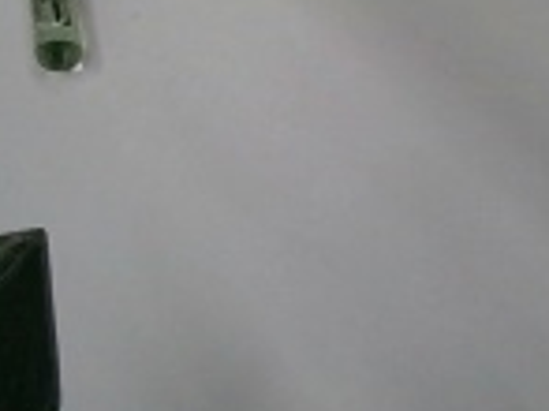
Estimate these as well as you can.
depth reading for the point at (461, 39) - 19 cm.
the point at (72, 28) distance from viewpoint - 19 cm.
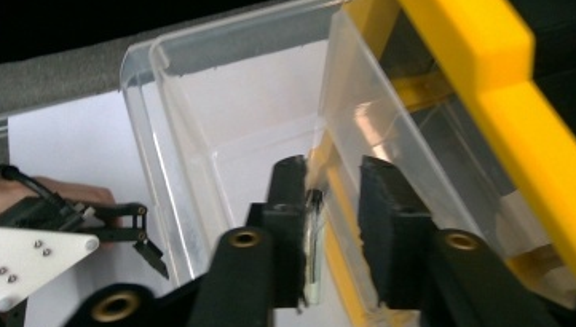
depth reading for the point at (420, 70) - 19 cm.
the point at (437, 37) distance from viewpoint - 10 cm.
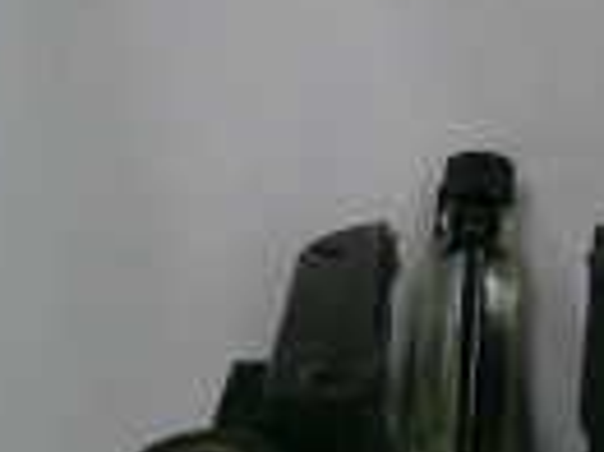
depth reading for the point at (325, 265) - 9 cm.
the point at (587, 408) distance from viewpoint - 11 cm.
